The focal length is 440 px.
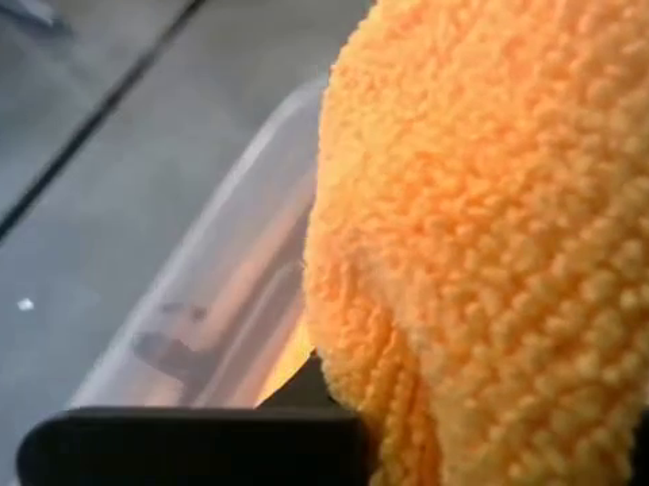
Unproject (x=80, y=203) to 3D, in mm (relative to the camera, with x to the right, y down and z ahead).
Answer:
(-819, -134, 1501)

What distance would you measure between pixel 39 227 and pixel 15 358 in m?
0.433

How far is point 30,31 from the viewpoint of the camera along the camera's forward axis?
74.55 inches

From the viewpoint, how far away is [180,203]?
4.615 ft

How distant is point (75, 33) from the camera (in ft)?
6.012

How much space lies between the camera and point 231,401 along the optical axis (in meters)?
0.267

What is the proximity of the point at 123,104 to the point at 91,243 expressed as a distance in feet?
1.788

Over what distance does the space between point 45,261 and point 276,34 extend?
1103 mm

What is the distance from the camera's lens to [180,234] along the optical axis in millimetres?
1365

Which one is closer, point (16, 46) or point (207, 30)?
point (207, 30)

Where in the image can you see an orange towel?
(517,231)

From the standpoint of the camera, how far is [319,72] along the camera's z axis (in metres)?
1.480

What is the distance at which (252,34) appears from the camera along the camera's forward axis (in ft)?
5.302

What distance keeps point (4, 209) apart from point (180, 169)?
66.5 cm

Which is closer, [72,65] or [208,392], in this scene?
[208,392]

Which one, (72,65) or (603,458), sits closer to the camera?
(603,458)

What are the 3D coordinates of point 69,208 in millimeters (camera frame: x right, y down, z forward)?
(-856, -115, 1501)

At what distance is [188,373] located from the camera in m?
0.280
